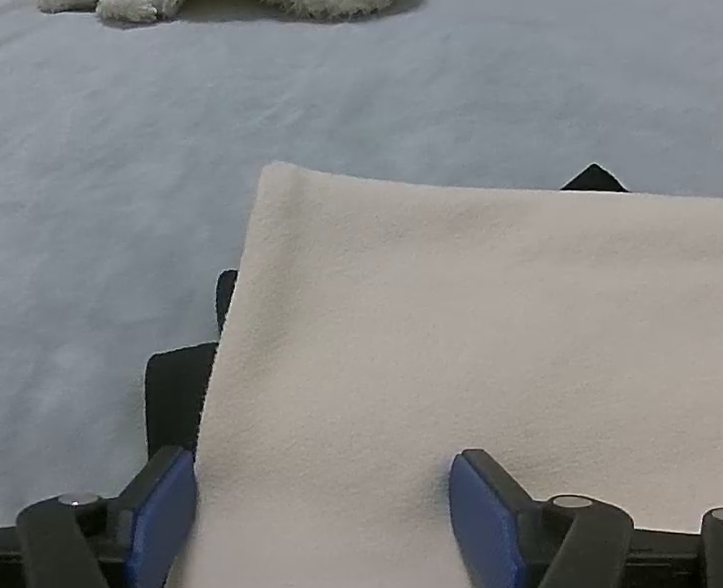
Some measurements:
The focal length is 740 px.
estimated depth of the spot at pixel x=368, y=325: 7.3 in
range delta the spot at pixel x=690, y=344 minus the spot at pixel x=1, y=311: -1.4 in
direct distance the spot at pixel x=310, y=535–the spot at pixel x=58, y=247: 6.3 in
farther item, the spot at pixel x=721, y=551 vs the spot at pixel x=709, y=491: The spot at pixel x=709, y=491
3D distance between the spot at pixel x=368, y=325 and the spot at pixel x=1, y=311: 5.0 in
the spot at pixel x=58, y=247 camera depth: 9.8 in
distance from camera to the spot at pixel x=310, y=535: 5.6 in
